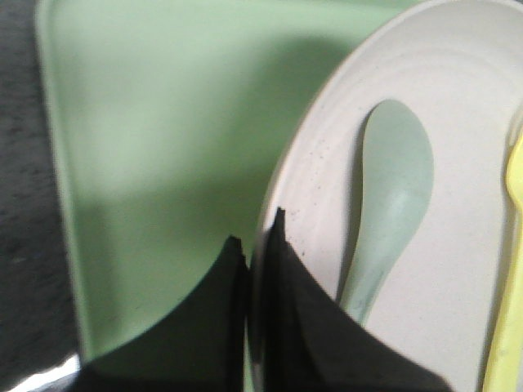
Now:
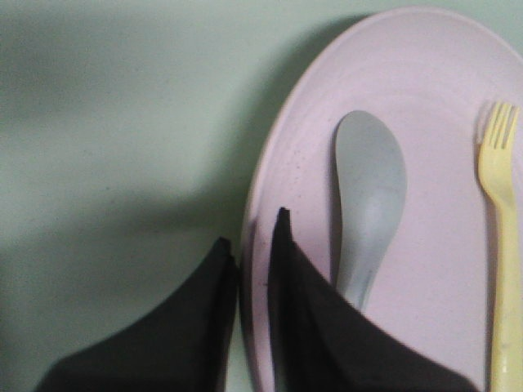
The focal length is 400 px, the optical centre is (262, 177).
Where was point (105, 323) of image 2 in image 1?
[170, 247]
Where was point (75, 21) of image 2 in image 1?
[144, 45]
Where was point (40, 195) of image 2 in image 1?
[127, 159]
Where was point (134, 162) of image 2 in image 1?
[184, 139]
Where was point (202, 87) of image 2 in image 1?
[225, 89]
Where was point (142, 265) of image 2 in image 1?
[192, 209]
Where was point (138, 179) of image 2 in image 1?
[187, 151]
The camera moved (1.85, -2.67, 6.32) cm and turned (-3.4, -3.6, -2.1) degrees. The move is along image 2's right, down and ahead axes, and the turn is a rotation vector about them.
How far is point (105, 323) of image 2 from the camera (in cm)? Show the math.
Same point in image 1: (170, 247)
Lens distortion: small
Without the rotation = (170, 247) rotated by (3.4, 3.6, 2.1) degrees = (195, 219)
Parallax in y = 219 - 323 = -104 px
Pixels from centre = 219 - 177 = 42 px
Depth = (focal length × move down - pixels from centre × move ahead) / parallax = (400 × (-2.67) - 42 × 6.32) / (-104) = (-1068 - 265.44) / (-104) = -1333.44 / (-104) = 12.8 cm
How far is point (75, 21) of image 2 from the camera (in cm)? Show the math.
Same point in image 1: (144, 45)
Lens distortion: small
Without the rotation = (144, 45) rotated by (3.4, 3.6, 2.1) degrees = (174, 17)
Parallax in x = 174 - 75 = 99 px
Pixels from centre = 174 - 262 = -88 px
Depth = (focal length × move right - pixels from centre × move ahead) / parallax = (400 × 1.85 - (-88) × 6.32) / 99 = (740 - (-556.16)) / 99 = 1296.16 / 99 = 13.1 cm
